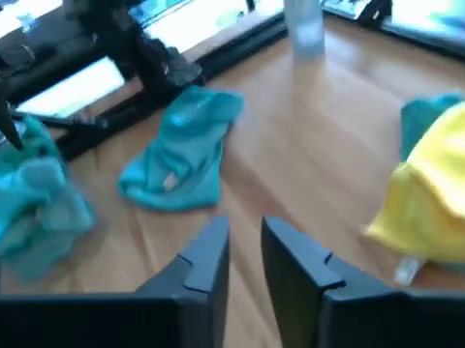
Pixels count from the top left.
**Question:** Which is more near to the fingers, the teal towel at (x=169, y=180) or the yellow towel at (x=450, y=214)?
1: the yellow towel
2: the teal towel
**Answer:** 1

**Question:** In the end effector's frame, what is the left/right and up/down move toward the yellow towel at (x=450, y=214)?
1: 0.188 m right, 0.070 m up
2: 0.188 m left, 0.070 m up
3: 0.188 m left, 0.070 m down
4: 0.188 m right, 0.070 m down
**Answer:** 4

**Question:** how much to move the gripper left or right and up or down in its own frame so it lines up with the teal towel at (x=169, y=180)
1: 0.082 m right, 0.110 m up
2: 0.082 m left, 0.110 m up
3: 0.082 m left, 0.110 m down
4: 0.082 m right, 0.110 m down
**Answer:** 3

